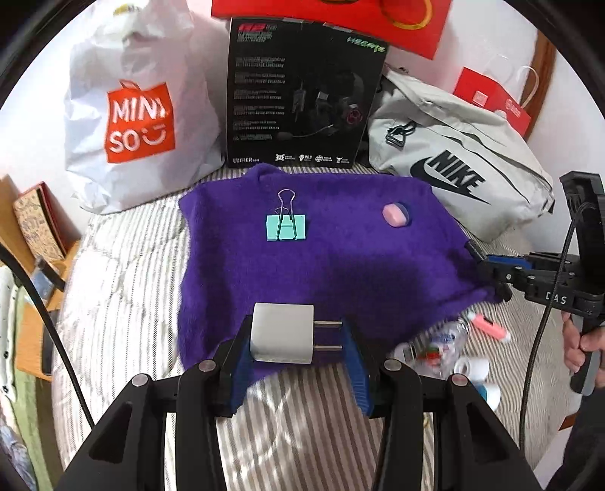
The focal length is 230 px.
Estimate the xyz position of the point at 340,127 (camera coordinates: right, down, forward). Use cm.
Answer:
(6.3, -20.5, 30.5)

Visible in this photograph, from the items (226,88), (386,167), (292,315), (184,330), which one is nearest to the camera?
(292,315)

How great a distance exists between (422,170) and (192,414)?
0.40 meters

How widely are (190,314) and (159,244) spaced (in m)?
0.13

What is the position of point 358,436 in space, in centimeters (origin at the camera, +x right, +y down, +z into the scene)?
(4.9, 14.4, 14.8)

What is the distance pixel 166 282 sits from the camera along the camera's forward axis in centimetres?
20.9

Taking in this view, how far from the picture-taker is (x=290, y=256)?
0.792ft

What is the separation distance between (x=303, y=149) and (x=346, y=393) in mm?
328

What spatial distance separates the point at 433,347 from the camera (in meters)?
0.18

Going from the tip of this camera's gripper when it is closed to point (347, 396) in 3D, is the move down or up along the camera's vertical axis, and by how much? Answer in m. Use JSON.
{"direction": "down", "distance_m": 0.079}

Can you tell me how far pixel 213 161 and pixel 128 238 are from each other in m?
0.16

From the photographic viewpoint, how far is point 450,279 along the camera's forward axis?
0.831ft

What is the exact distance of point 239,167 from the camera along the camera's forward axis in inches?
13.05

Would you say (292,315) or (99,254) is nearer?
(292,315)

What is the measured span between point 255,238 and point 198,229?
0.06m

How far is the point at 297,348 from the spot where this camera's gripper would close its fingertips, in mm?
33

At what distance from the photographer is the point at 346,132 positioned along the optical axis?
0.31 m

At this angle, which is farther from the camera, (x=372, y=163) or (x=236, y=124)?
(x=372, y=163)

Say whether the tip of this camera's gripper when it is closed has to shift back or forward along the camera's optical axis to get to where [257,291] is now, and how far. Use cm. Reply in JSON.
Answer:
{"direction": "forward", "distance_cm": 8.3}

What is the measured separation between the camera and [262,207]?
0.27 metres

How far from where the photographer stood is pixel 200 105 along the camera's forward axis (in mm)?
208

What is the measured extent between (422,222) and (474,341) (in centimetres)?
18.6

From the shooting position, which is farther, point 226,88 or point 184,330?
point 226,88

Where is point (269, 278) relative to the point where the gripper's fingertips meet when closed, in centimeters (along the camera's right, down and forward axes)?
(-2.8, -1.9, 9.2)

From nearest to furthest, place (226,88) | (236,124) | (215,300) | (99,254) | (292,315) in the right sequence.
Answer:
1. (292,315)
2. (215,300)
3. (99,254)
4. (226,88)
5. (236,124)

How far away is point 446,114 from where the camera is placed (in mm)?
256

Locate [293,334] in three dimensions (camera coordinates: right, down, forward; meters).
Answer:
(-0.002, 0.032, 0.100)
